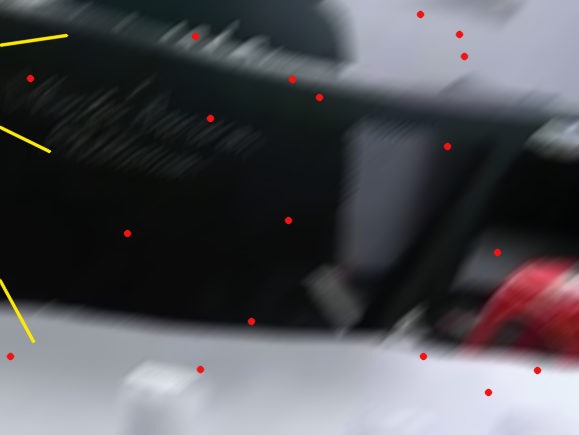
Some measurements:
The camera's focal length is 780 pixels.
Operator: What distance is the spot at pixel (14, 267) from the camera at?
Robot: 55.4 cm
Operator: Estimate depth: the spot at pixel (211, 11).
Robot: 75.2 cm
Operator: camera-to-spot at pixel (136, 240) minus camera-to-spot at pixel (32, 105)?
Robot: 7.2 cm
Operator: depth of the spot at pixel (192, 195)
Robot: 54.2 cm
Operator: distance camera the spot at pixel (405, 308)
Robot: 62.7 cm
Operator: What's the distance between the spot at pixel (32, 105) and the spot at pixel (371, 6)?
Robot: 184.4 cm
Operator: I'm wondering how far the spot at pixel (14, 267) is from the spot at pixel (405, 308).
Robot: 30.2 cm
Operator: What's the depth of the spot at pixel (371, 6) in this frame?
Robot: 221.9 cm
